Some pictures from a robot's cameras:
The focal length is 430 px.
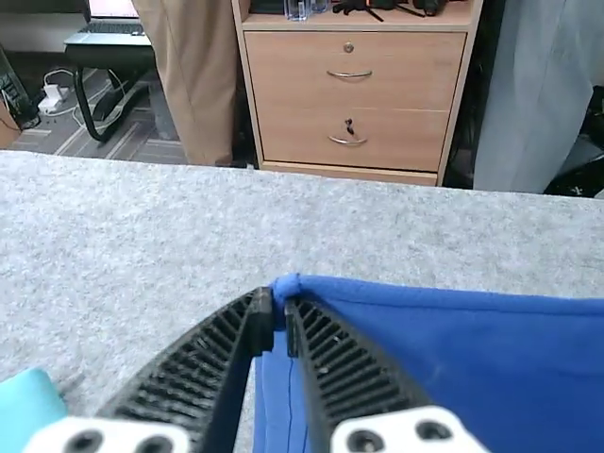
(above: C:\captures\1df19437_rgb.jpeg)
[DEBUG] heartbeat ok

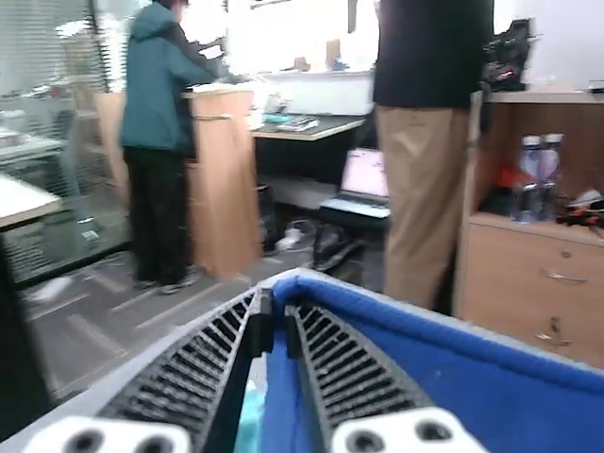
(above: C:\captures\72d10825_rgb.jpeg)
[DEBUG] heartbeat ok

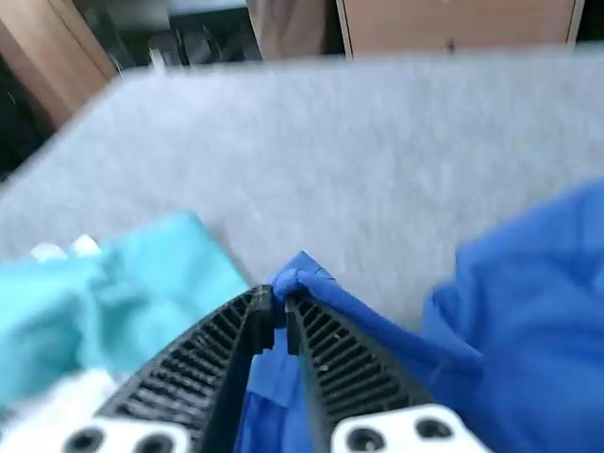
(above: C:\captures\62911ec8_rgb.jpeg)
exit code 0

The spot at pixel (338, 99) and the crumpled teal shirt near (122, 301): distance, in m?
Around 0.250 metres, point to point.
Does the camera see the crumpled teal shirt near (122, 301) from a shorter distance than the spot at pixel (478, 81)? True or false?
true
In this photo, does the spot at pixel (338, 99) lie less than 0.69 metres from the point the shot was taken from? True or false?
true
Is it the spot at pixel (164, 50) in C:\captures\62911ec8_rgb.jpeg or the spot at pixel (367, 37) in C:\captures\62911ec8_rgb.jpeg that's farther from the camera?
the spot at pixel (164, 50) in C:\captures\62911ec8_rgb.jpeg
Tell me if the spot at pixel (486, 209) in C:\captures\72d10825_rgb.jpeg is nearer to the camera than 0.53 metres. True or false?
false
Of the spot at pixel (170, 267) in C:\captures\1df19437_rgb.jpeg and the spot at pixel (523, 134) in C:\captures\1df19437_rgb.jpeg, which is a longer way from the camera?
Farther: the spot at pixel (523, 134) in C:\captures\1df19437_rgb.jpeg
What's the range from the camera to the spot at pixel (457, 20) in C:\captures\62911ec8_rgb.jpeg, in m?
Its depth is about 0.969 metres.
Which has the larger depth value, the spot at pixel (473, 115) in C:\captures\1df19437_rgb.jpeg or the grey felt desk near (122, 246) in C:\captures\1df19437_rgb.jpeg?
The spot at pixel (473, 115) in C:\captures\1df19437_rgb.jpeg is the farther one.
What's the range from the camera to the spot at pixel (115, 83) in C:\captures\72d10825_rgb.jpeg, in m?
Around 2.488 metres.
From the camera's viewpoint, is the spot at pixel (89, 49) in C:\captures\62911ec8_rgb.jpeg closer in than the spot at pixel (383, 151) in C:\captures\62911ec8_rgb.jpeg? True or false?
false
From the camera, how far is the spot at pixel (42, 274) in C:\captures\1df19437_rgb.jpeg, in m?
Roughly 0.344 metres.
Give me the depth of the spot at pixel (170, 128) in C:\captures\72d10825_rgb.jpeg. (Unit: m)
Estimated at 1.867 metres.
